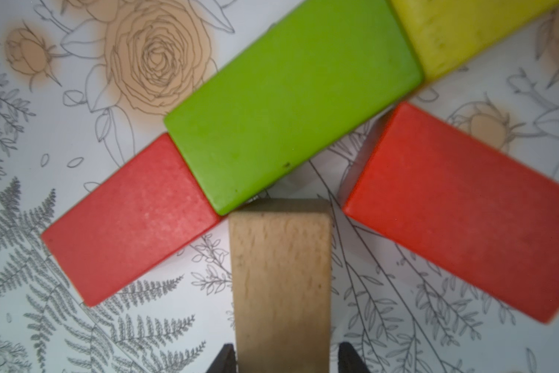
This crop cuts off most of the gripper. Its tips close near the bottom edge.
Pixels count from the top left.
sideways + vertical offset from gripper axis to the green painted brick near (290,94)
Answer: Move 0.001 m to the right and 0.085 m up.
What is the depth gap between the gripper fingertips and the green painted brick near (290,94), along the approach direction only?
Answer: Around 0.007 m to go.
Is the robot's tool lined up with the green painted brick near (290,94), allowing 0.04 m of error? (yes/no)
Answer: No
